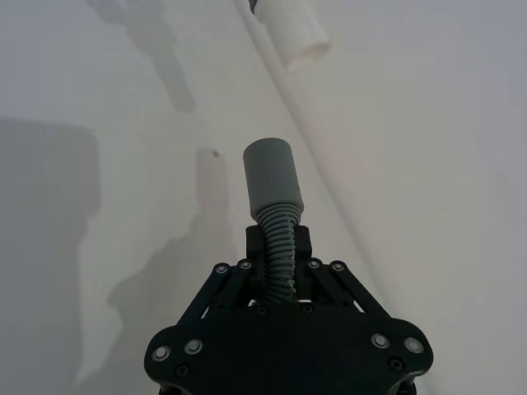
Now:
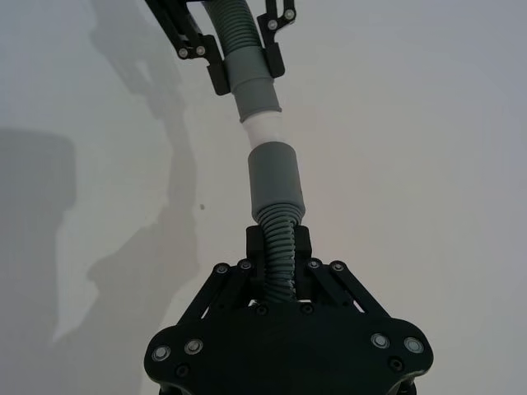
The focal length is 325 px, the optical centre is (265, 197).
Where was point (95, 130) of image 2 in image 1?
[39, 75]
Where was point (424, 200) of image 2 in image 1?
[462, 103]
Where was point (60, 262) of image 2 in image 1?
[30, 251]
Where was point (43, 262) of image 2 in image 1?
[5, 256]
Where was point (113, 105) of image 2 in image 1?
[56, 42]
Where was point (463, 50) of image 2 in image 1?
out of view
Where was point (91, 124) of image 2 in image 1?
[31, 68]
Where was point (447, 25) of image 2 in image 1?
out of view
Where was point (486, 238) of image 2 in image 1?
out of view
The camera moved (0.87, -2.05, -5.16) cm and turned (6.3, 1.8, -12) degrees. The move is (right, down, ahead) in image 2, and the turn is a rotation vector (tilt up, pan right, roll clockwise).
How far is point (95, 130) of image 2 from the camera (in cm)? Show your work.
In image 1: (39, 75)
Lens distortion: small
With the camera's turn undone = (39, 75) rotated by (-6.3, -1.8, 12) degrees = (60, 68)
Shift in y = 68 - 130 = -62 px
Pixels from centre = 68 - 197 = -129 px
Depth = (focal length * move down - pixels from centre * move ahead) / shift = (325 * (-2.05) - (-129) * (-5.16)) / (-62) = (-666.25 - 665.64) / (-62) = -1331.89 / (-62) = 21.5 cm
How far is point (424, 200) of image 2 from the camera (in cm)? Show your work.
In image 1: (462, 103)
Lens distortion: small
With the camera's turn undone = (462, 103) rotated by (-6.3, -1.8, 12) degrees = (456, 182)
Shift in x = 456 - 424 = 32 px
Pixels from centre = 456 - 265 = 191 px
Depth = (focal length * move right - pixels from centre * move ahead) / shift = (325 * 0.87 - 191 * (-5.16)) / 32 = (282.75 - (-985.56)) / 32 = 1268.31 / 32 = 39.6 cm
